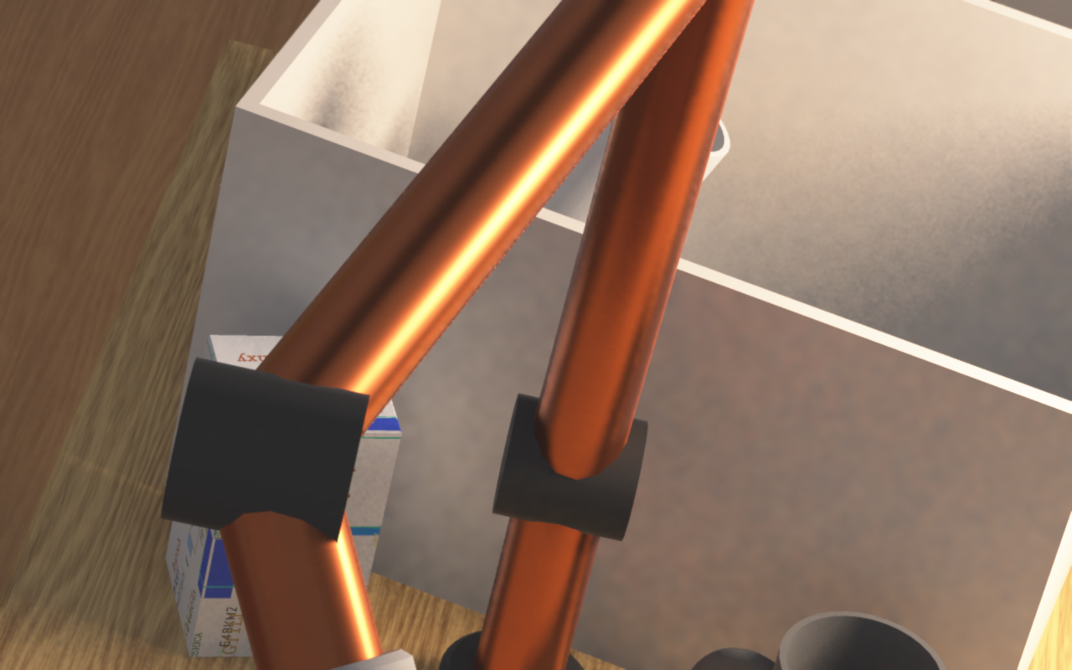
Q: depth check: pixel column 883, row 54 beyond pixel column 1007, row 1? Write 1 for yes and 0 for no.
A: 0
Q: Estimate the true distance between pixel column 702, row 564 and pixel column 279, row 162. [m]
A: approx 0.26 m
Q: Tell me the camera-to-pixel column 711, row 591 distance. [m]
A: I'd say 2.01 m.
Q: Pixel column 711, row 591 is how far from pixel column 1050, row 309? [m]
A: That's roughly 0.30 m.
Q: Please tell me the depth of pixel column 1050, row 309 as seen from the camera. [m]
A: It's roughly 2.23 m from the lens.
